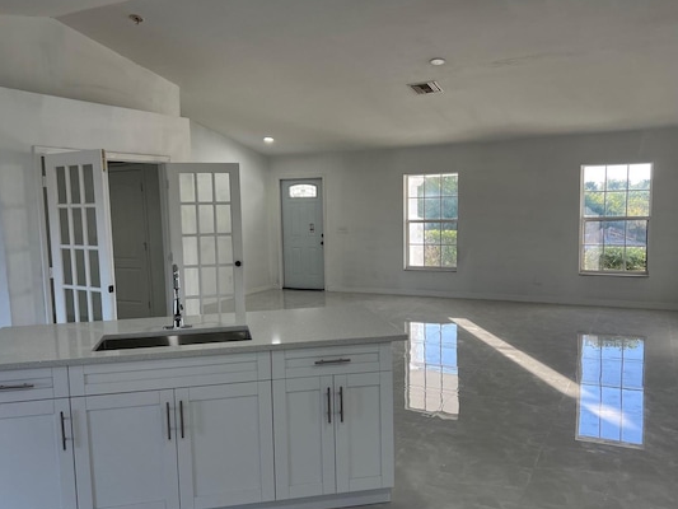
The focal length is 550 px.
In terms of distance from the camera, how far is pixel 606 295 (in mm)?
7821

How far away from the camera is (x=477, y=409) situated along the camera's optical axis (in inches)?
155

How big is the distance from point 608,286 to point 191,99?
6182 mm

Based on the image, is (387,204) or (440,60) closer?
(440,60)

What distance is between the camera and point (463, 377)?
4.70 meters

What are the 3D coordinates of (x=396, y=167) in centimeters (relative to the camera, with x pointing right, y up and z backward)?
(94, 144, -916)

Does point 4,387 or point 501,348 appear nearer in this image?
point 4,387

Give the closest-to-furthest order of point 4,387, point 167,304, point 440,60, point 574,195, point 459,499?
point 4,387 → point 459,499 → point 440,60 → point 167,304 → point 574,195

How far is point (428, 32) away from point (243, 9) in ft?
4.94

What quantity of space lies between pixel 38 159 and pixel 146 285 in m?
2.36

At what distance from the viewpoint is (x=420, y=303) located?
330 inches

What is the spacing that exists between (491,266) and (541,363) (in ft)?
11.9

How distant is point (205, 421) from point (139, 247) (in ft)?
14.7

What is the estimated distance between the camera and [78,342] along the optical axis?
100 inches

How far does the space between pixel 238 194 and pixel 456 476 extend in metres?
3.20

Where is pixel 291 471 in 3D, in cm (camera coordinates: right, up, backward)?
(-22, -101, -253)

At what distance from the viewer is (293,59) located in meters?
5.39

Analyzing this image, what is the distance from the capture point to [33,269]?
4355 mm

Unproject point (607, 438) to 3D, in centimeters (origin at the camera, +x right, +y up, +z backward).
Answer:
(167, -115, -344)

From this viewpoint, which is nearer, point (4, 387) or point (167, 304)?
point (4, 387)

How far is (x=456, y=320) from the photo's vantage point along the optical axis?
7079 millimetres

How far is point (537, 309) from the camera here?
25.1 ft

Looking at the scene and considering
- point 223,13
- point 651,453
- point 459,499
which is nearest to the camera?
point 459,499
